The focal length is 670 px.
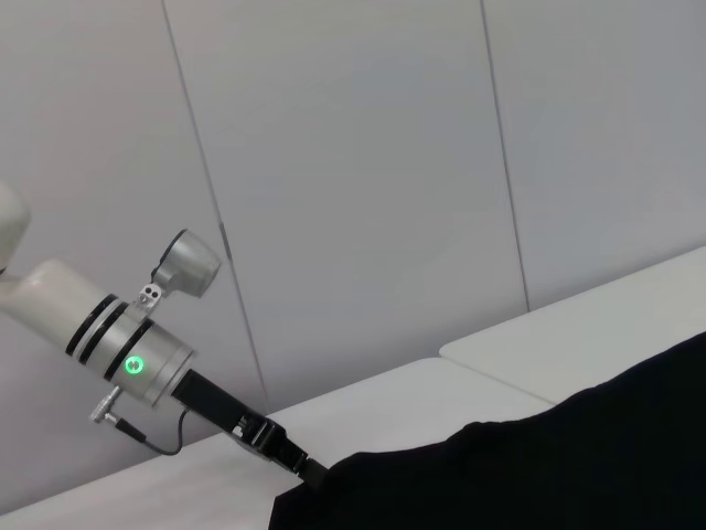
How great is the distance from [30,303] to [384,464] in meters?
0.31

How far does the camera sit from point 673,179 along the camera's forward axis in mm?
1023

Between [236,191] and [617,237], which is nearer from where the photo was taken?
[236,191]

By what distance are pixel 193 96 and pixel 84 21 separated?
0.431 feet

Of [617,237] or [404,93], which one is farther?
[617,237]

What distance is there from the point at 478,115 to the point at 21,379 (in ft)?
2.09

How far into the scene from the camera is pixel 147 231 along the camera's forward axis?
76.6cm

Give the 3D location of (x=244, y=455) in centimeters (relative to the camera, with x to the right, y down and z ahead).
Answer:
(-11.9, 19.4, 69.3)

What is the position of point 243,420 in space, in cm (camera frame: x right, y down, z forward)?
(-8.9, 11.6, 51.0)

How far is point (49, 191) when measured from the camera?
2.383 ft

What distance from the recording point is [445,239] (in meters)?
0.90

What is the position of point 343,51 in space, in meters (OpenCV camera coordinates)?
(-0.019, -0.262, 0.814)

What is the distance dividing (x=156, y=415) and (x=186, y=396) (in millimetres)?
321

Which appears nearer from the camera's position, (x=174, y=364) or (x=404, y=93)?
(x=174, y=364)

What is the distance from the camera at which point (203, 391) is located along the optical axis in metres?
0.50

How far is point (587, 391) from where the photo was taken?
2.138 feet

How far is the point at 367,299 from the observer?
2.869 ft

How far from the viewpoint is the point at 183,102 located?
75.9 centimetres

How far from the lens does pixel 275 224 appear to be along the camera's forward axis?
0.82 meters

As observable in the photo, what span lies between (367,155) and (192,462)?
1.366ft

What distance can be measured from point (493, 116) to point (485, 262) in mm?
198

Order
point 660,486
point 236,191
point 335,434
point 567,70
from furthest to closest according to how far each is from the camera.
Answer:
point 567,70 → point 236,191 → point 335,434 → point 660,486

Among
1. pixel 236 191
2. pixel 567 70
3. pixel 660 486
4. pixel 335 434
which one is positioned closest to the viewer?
pixel 660 486
